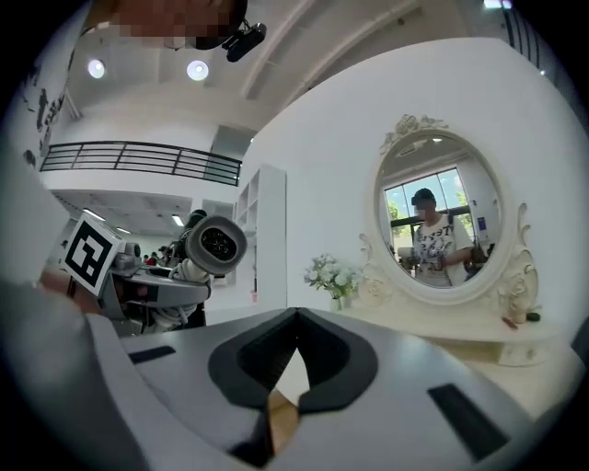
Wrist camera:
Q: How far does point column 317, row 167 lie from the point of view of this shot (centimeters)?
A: 86.0 cm
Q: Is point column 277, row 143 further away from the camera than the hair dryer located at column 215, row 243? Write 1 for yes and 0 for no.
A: 1
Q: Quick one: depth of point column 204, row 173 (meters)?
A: 2.802 m
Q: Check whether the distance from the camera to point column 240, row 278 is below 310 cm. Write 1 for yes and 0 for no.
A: 1
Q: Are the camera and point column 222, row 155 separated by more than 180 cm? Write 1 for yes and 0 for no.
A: 1
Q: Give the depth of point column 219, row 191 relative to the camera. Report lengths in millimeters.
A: 2881 mm
